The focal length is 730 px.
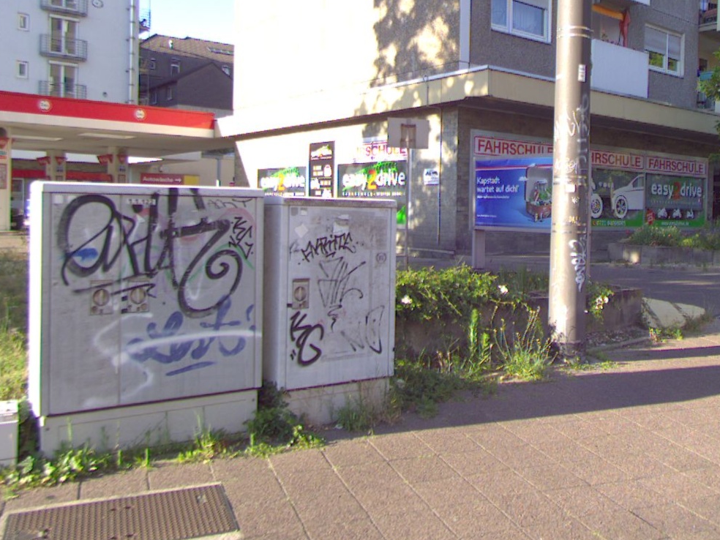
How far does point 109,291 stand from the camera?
154 inches

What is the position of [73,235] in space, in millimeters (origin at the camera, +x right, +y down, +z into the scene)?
(-1414, -169, 3784)

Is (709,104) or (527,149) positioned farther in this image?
(709,104)

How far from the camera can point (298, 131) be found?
2321 cm

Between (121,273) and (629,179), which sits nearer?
(121,273)

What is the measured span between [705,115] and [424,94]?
928cm

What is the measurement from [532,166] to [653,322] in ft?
7.53

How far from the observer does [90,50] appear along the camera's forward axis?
4783 cm

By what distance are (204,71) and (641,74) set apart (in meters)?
55.6

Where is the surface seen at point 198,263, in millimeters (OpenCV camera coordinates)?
(-873, -37, 4099)

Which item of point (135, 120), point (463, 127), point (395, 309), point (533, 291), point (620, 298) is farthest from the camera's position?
point (135, 120)

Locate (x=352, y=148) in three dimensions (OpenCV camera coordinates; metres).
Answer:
(-0.20, -3.37, 20.82)

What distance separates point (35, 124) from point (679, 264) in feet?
70.4

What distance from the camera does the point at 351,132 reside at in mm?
20754

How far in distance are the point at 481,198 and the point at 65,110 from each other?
63.3 feet

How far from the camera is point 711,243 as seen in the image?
15719mm

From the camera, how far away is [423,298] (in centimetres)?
595

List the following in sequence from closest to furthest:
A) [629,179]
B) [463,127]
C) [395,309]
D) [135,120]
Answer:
[395,309] → [463,127] → [629,179] → [135,120]

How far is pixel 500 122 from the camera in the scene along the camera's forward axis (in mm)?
17667

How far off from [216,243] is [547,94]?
1384cm

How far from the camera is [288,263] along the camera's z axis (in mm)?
4364

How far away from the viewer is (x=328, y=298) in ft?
14.8

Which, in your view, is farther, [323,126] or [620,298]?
[323,126]
